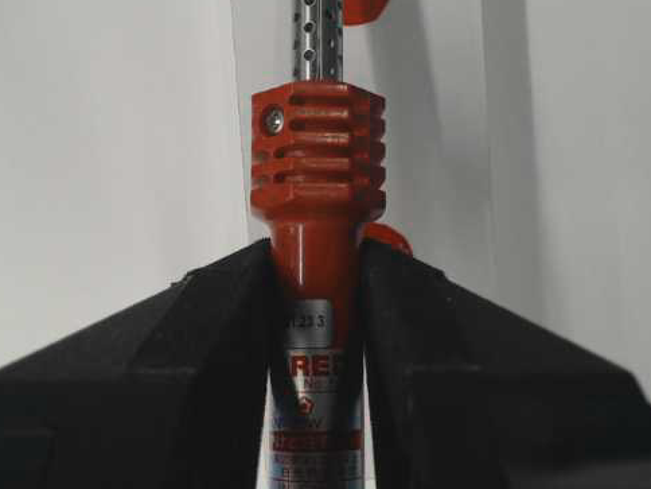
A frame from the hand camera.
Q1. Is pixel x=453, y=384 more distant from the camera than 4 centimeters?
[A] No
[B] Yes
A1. B

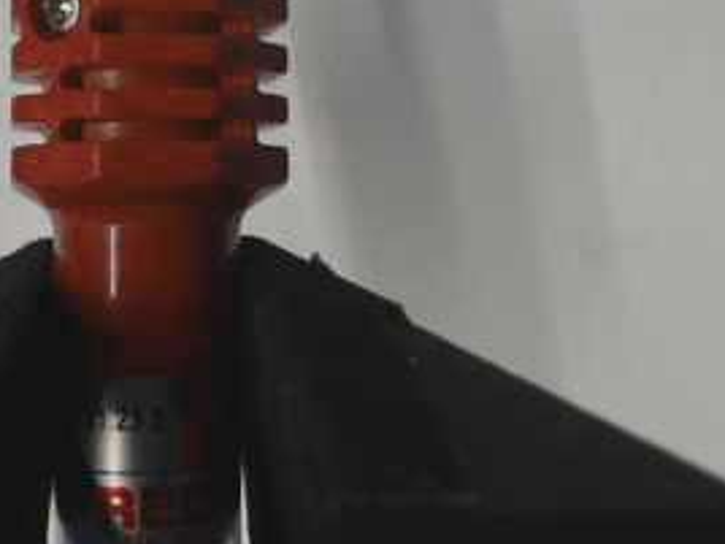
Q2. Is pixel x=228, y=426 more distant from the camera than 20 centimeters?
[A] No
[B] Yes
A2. A

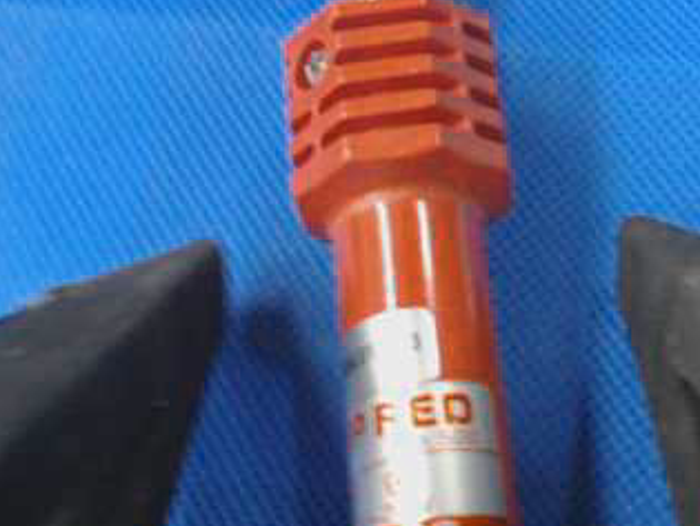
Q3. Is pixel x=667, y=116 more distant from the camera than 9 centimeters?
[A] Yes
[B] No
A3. A

